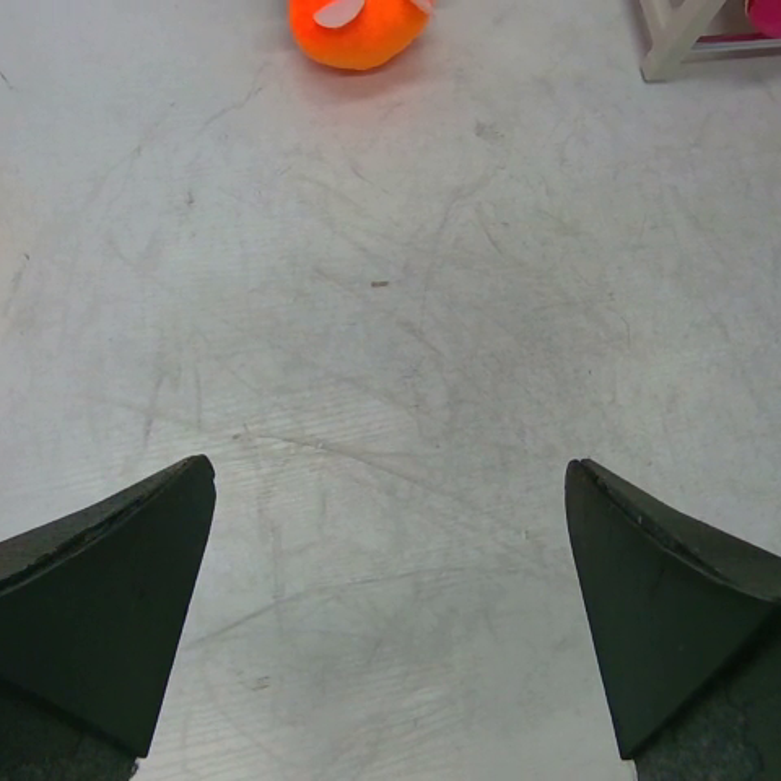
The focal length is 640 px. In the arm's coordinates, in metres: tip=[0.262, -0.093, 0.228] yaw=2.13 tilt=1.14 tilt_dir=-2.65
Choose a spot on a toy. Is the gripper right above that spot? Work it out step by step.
Toy: pixel (345, 33)
Spot straight below the gripper: (351, 520)
Offset right in the picture ≈ -0.016 m
Offset up in the picture ≈ 0.266 m
Picture right, in the arm's axes = (cos(yaw), sin(yaw)) = (cos(2.13), sin(2.13)) = (-0.531, 0.848)
Picture up, in the arm's axes = (-sin(yaw), cos(yaw)) = (-0.848, -0.531)
Move = offset right × picture right + offset up × picture up = -0.016 × (-0.531, 0.848) + 0.266 × (-0.848, -0.531) = (-0.217, -0.155) m
New position = tip + move = (0.262, -0.093) + (-0.217, -0.155) = (0.045, -0.248) m
Distance to move = √((-0.217)² + (-0.155)²) = 0.267 m
Lined up (within 0.02 m)? 0.267 ≥ 0.02, so no
